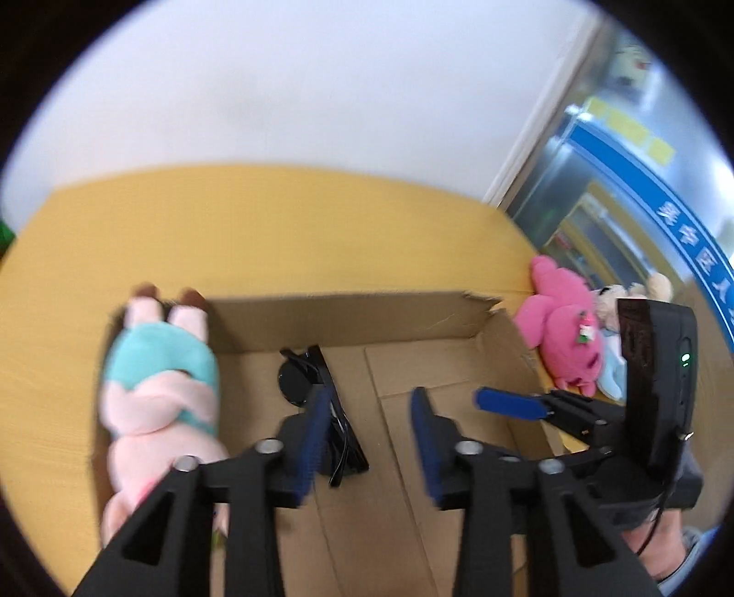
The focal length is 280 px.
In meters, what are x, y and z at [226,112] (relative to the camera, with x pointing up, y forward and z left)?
(0.442, 0.433, 0.303)

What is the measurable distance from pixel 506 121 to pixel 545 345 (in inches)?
25.45

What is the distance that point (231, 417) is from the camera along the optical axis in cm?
23.7

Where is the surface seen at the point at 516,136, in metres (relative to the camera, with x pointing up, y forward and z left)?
(0.548, 0.638, -0.451)

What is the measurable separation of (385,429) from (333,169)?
604mm

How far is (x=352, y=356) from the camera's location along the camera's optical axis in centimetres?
32.5

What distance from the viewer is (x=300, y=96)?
458mm

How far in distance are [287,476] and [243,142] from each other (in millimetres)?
677

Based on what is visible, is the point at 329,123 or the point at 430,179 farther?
the point at 430,179

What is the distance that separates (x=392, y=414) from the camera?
294 mm

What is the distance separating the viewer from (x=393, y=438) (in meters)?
0.276

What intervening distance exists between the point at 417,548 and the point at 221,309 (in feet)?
0.995

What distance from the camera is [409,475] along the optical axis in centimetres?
25.7

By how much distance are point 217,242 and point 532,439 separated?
0.510 m

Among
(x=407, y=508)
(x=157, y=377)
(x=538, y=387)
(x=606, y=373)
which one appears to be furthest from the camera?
(x=606, y=373)

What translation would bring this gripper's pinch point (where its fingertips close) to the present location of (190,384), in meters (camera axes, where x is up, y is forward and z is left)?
(-0.011, 0.032, 0.121)

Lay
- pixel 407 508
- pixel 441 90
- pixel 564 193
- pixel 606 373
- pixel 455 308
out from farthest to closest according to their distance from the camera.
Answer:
pixel 564 193 > pixel 441 90 > pixel 606 373 > pixel 455 308 > pixel 407 508

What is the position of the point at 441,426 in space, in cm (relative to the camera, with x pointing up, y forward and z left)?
(-3.8, 9.1, -2.6)

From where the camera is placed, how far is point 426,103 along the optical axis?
0.529 meters

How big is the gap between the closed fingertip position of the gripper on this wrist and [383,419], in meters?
0.175

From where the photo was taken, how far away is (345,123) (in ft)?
1.782

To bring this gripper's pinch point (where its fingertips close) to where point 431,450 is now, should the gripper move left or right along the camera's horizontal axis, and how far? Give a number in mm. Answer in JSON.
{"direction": "right", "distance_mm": 20}

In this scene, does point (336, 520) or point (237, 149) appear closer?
point (336, 520)

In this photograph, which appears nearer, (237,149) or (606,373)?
(606,373)

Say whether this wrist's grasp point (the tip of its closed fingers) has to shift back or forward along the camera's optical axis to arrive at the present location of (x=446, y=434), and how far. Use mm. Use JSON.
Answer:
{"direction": "back", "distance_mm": 44}

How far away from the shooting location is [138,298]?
0.179 meters

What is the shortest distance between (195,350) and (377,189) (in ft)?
1.859
